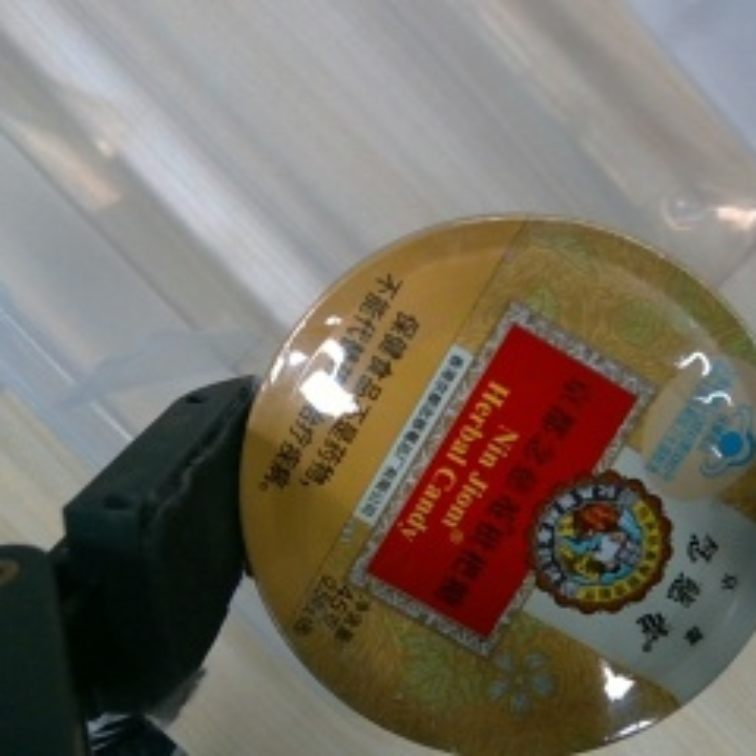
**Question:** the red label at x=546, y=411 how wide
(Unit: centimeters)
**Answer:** roughly 1.2 centimeters

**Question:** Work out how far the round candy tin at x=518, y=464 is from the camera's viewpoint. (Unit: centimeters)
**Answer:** It's about 7.2 centimeters away.

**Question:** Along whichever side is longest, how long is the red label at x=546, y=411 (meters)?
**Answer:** close to 0.031 meters

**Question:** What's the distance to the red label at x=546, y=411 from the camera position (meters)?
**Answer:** That's 0.072 meters.

